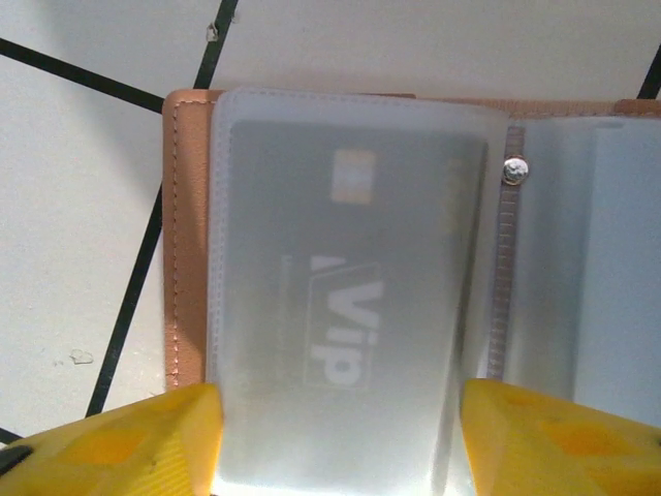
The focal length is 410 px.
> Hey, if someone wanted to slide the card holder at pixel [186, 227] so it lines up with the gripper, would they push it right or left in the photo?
Right
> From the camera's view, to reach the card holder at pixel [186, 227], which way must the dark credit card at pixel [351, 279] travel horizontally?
Left
